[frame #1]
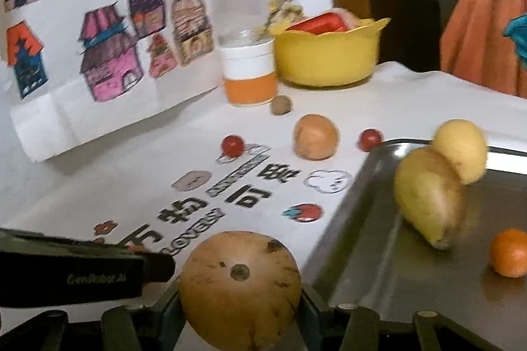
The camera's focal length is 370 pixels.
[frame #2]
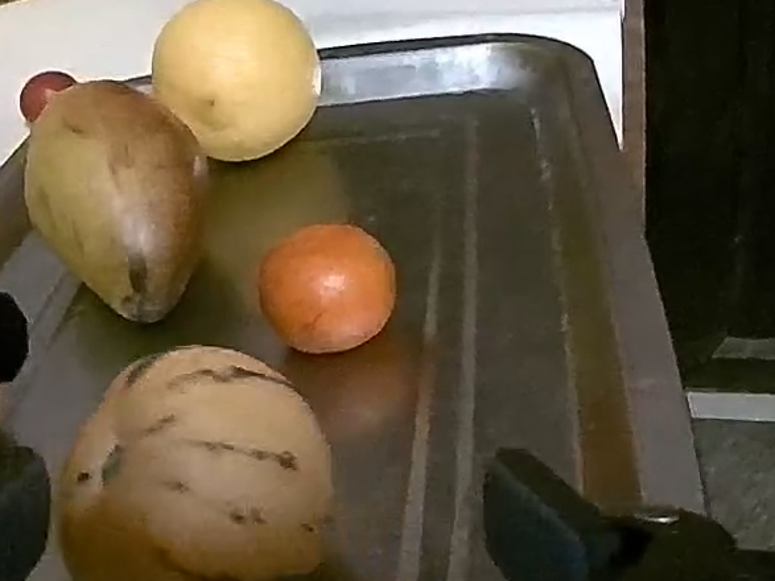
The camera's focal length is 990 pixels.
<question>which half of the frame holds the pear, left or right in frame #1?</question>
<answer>right</answer>
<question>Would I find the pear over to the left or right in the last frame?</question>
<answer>left</answer>
